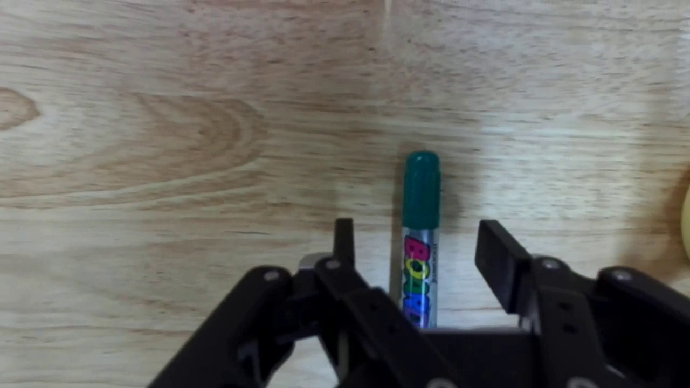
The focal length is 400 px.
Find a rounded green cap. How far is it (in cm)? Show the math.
Location: (422, 165)
Edges: (420, 229), (423, 151)
Apparent span = √((423 − 420)² + (229 − 151)²) = 78 px
Real span ≈ 3.4 cm
Depth = focal length × real span ÷ apparent span = 400 × 3.4 ÷ 78 = 17.4 cm
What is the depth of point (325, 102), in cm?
17.8
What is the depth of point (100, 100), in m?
0.170
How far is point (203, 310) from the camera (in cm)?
18.7
